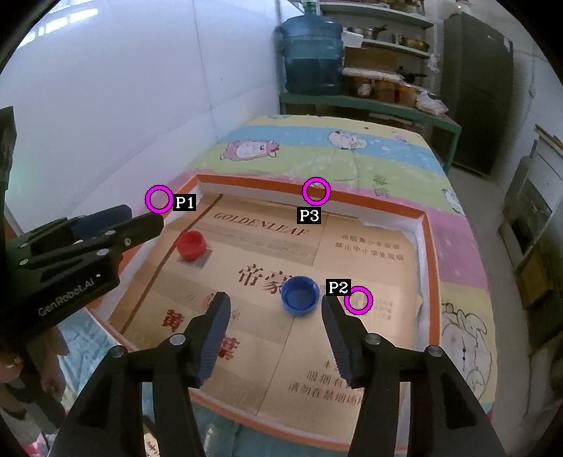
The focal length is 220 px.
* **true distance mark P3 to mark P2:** 0.129m
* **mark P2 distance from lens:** 0.168m
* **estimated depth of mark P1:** 0.314m
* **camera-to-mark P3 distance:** 0.237m
